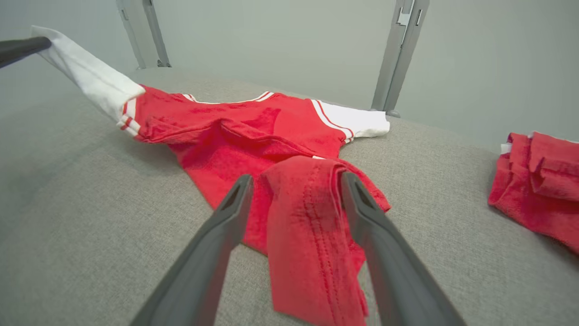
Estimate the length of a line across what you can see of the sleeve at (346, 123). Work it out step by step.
True size ~ 9.3 cm
Edges: (321, 119), (388, 130)
Apparent size = sqrt((388 - 321)**2 + (130 - 119)**2) = 68 px
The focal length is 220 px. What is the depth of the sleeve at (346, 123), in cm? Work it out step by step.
Distance from the camera = focal length * true size / apparent size = 220 * 9.3 / 68 = 30.1 cm
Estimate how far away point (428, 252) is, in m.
0.177
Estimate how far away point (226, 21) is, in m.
0.754
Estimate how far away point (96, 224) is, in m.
0.201
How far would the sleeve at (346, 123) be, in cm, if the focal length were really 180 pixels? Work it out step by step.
Distance from the camera = focal length * true size / apparent size = 180 * 9.3 / 68 = 24.6 cm
